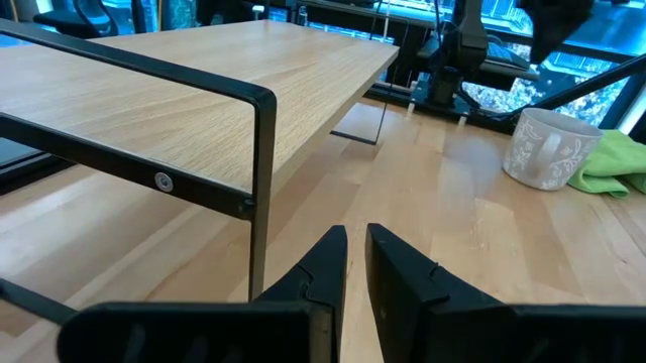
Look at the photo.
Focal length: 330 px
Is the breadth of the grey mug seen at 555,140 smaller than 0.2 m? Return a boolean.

true

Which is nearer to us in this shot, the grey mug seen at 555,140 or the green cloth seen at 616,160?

the grey mug

